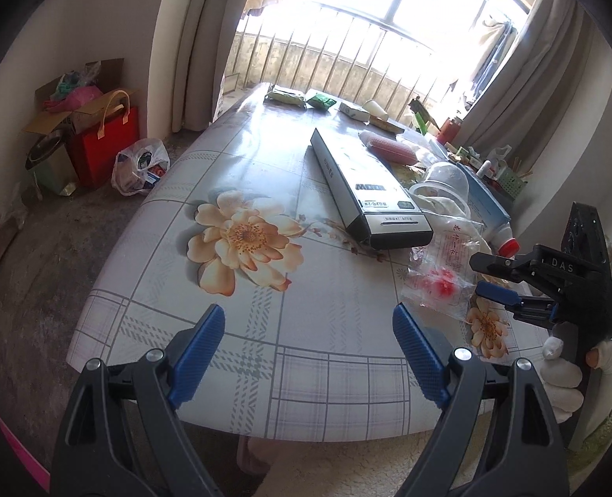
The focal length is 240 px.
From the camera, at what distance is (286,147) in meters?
0.32

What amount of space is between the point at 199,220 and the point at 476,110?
1470 millimetres

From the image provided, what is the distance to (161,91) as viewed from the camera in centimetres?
82.1

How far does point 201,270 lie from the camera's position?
0.16 meters

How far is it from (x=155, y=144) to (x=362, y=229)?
1.07m

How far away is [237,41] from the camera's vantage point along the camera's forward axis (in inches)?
61.53

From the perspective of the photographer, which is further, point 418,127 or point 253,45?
point 253,45

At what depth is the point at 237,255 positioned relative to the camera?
0.18 metres

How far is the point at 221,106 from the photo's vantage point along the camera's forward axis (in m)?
1.39

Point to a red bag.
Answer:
(102, 149)

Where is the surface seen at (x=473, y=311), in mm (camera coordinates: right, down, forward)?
(189, 73, 220)

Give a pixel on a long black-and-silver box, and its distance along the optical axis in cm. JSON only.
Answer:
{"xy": [363, 186], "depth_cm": 25.0}

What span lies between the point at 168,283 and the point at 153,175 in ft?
2.90

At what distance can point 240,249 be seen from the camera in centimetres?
18.1

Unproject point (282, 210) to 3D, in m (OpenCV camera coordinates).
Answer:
(-0.022, -0.036, 0.227)

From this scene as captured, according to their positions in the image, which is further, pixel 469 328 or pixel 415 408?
pixel 469 328

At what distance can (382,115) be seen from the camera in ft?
2.37

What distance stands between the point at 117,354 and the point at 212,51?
1.29 m

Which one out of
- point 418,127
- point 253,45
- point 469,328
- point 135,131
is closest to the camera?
point 469,328
